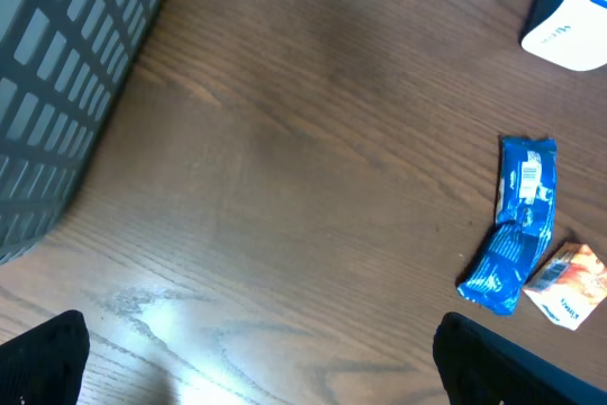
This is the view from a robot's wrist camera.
**Along the approach direction, how far is the blue packet at x=519, y=241 past the fingertips in mm? Return JSON.**
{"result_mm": 246}

**Suppose you drive the end effector forward by 100 millimetres. Would you still come up short of the orange packet at x=572, y=282? Return JSON.**
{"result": true}

**Which way to the blue packet at x=519, y=241 from the tool tip, left or right? Return JSON.**
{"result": "right"}

**how much do we shift the wrist sideways to center the fingers on the orange packet at x=572, y=282
In mm, please. Return JSON. Count left as positive.**
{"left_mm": -317}

